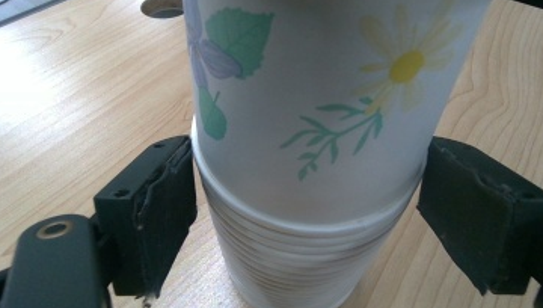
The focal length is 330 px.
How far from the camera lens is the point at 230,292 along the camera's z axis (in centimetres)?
16.3

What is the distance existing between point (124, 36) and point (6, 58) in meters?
0.091

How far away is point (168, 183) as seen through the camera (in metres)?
0.083

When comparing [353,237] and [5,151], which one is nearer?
[353,237]

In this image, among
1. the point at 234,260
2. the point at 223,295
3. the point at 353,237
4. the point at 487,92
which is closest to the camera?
the point at 353,237

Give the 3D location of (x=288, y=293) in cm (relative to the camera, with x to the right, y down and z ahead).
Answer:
(0.6, 4.7, 10.8)

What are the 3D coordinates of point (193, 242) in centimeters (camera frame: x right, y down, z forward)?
(-4.2, 4.8, 18.0)

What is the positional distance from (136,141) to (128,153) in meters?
0.011

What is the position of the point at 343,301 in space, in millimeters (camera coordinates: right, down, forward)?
(34, 70, 152)

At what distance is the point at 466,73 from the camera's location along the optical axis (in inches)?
10.81

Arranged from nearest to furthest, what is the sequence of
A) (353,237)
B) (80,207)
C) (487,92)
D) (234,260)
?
(353,237)
(234,260)
(80,207)
(487,92)

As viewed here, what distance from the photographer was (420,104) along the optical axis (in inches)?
2.12

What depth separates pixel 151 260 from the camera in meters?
0.076

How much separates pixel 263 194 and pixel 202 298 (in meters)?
0.116

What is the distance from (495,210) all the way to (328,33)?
56 millimetres

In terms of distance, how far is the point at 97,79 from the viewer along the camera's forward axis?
0.864ft

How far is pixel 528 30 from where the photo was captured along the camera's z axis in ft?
1.054

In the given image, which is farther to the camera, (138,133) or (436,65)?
(138,133)

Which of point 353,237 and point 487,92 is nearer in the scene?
point 353,237

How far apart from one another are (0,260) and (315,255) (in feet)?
0.587

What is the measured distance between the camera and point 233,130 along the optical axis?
62 millimetres

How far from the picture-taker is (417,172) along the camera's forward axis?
0.252 ft

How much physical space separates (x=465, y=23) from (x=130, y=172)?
7.3cm
